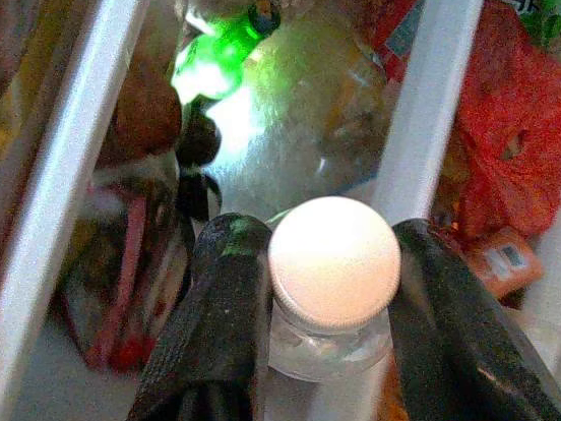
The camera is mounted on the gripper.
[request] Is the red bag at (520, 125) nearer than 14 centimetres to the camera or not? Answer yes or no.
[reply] no
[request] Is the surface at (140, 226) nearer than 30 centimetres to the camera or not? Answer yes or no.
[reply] no
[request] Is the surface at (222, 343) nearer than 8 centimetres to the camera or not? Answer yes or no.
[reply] yes
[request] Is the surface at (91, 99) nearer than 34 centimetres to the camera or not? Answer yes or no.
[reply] yes
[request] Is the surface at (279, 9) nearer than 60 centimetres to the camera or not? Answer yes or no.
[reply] yes
